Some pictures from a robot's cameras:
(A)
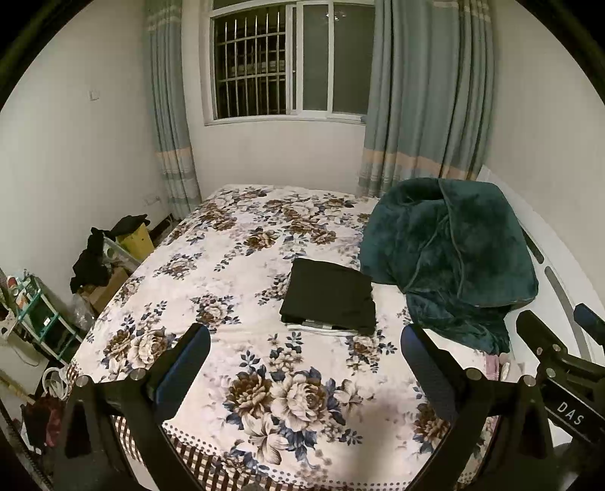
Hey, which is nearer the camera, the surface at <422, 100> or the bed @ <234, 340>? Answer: The bed @ <234, 340>
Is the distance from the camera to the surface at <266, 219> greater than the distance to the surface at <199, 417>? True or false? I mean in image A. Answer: True
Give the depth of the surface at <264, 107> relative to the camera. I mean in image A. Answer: 171.4 centimeters
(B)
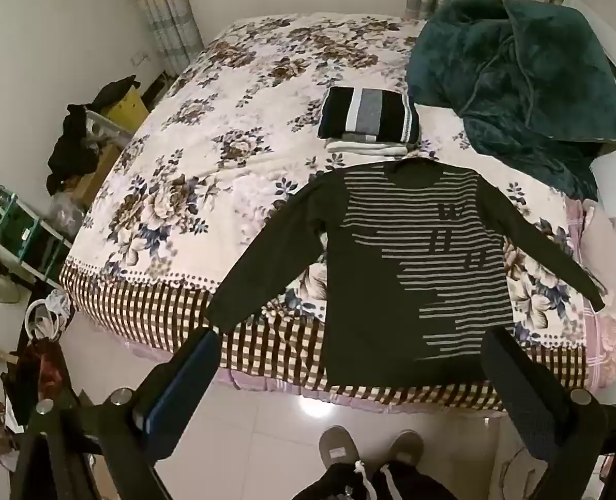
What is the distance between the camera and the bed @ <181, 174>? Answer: 97.5 centimeters
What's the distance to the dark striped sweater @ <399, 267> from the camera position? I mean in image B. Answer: 73.4 centimeters
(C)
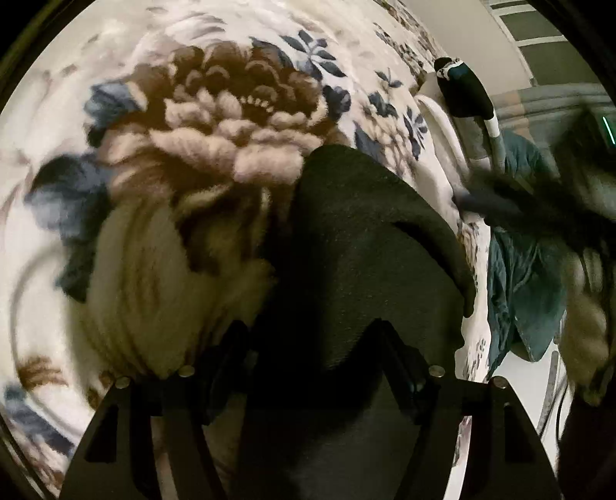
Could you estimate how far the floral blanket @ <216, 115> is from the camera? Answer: 9.9 centimeters
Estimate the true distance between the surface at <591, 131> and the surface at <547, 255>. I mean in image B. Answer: 48.1 centimeters
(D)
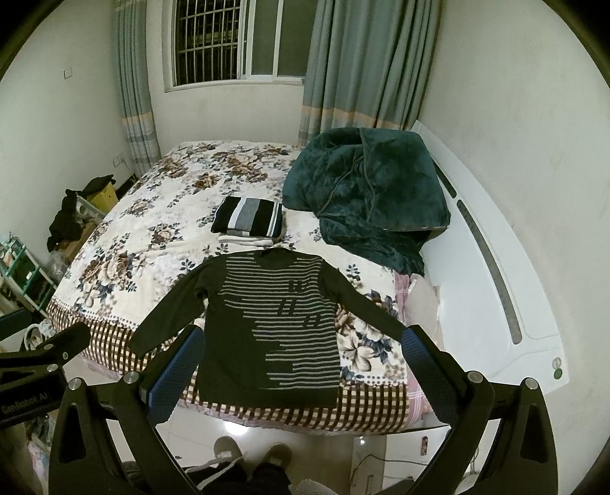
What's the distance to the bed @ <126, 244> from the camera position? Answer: 97.9 centimeters
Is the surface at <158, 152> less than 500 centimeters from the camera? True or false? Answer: True
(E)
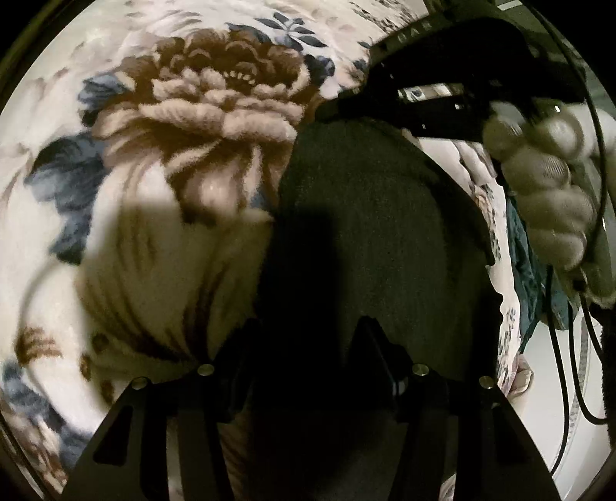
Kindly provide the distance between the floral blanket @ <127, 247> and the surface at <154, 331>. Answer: 3.8 centimeters
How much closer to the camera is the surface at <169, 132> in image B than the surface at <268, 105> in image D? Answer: 56.2 centimeters
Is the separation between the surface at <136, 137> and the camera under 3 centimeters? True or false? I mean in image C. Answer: False
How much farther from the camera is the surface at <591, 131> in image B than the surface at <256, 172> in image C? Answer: 54.4 centimeters
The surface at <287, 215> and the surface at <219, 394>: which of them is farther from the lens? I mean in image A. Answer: The surface at <287, 215>
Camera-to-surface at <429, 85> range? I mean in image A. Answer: 109.2 centimeters
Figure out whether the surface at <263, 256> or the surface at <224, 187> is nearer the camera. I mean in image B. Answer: The surface at <263, 256>
